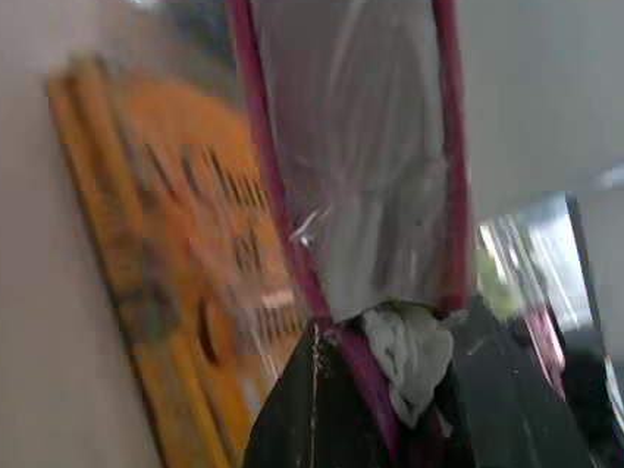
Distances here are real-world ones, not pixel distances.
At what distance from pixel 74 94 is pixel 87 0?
6.3 cm

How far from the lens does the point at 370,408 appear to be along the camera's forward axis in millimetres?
65

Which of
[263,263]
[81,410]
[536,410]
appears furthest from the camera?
[263,263]

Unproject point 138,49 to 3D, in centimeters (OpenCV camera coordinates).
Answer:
(-7.3, -7.8, 25.0)

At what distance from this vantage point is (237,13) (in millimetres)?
78

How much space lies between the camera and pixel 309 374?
68mm

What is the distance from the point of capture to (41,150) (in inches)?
6.63

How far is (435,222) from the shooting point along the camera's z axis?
7.1 centimetres

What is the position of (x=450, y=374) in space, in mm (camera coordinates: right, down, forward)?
(16, 16, 65)

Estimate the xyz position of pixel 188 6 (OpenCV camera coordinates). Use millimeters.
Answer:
(-63, -117, 306)

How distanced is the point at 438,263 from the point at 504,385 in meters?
0.016

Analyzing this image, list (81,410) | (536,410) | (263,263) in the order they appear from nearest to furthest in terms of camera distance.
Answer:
(536,410)
(81,410)
(263,263)

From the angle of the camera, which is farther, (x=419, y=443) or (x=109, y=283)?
(x=109, y=283)

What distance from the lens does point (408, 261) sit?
0.232ft

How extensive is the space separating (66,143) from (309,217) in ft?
0.433

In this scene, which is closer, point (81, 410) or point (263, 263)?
point (81, 410)

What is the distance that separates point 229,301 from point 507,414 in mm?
142

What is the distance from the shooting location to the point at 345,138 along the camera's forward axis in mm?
74

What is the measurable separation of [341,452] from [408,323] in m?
0.017

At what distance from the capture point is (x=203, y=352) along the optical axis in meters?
0.178

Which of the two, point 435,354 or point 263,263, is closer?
point 435,354

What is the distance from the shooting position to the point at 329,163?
0.244ft
